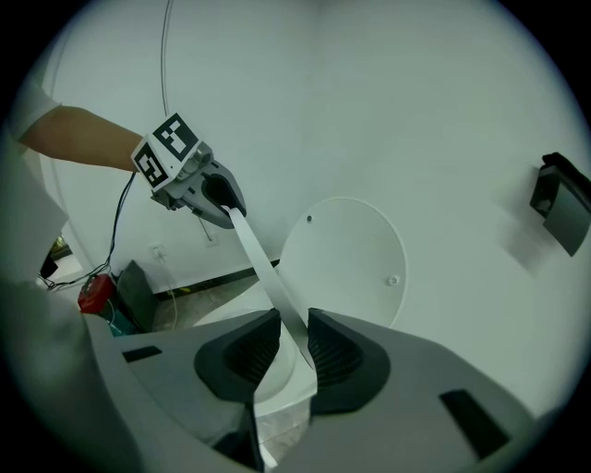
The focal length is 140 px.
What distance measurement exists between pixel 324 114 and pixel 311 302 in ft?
2.852

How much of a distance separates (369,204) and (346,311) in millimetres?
238

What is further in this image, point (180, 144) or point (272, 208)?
point (272, 208)

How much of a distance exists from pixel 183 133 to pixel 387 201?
0.599m

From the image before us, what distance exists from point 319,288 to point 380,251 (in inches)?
7.58

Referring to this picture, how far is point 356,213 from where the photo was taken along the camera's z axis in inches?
10.63

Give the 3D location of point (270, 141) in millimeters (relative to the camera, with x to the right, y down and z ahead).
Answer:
(-141, -537, 674)

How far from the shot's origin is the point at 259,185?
78.5 cm

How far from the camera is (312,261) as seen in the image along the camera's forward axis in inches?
14.86

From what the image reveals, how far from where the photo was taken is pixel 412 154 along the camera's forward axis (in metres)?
0.343

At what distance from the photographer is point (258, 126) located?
1.956 feet

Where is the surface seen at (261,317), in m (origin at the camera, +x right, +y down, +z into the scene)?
(-0.025, 0.057, 0.093)

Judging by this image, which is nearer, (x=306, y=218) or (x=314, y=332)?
(x=314, y=332)

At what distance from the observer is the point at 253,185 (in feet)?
2.504

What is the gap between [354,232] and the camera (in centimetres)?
27.8

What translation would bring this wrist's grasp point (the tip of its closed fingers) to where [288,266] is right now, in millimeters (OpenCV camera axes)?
(-17, 39, 355)

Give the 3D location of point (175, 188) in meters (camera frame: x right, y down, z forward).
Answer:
(-0.163, -0.068, 0.149)

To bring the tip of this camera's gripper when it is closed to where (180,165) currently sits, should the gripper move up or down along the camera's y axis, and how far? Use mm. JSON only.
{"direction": "up", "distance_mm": 143}

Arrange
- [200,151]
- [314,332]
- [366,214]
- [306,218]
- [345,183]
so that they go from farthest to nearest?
[345,183]
[306,218]
[366,214]
[200,151]
[314,332]

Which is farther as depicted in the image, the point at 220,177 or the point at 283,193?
the point at 283,193

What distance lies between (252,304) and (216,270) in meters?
0.610

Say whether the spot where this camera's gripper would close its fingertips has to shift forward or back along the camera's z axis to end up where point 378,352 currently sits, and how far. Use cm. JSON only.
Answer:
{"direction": "back", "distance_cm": 6.3}

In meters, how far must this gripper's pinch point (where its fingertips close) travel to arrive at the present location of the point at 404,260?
0.209

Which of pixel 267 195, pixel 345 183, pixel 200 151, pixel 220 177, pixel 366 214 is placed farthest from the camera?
pixel 267 195

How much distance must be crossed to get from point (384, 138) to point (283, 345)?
78.4 centimetres

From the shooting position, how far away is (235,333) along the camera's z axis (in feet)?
0.203

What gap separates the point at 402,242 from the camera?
0.203 meters
